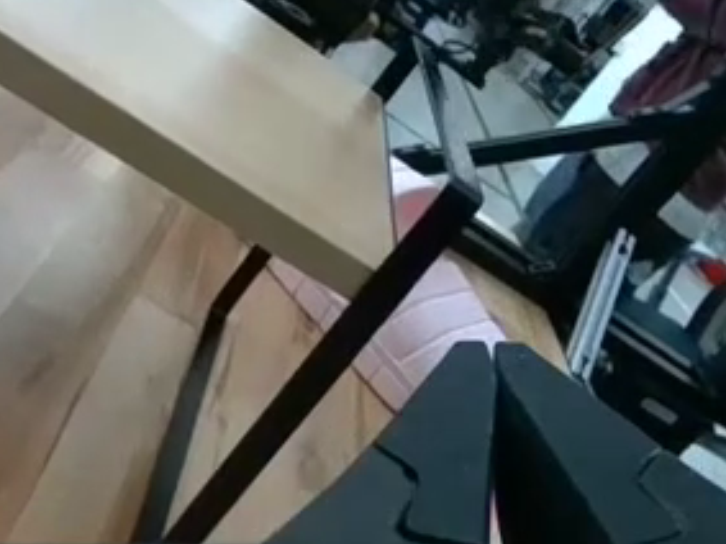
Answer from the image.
How far are the point at (660,455) and the point at (645,219) from each other? (in cm)
Answer:
75.9 cm
I want to know how far the point at (229,286) is from the point at (114,65). (in cm)
Answer:
24.2 cm
I need the actual distance from the point at (109,55) to the point at (252,150), not the on-screen one. (in cm)
Answer:
4.6 cm
depth of the point at (229,286)
(in cm)
Answer:
45.8 cm
What's the camera's distance to the point at (660,455)? (in cm)
Answer:
7.2 cm
Need depth of the point at (109,55) from the camera. (in cm)
Answer:
22.8 cm
Work out how far the point at (119,419) is from the camera's viewpoint. (in cm)
Answer:
35.2 cm
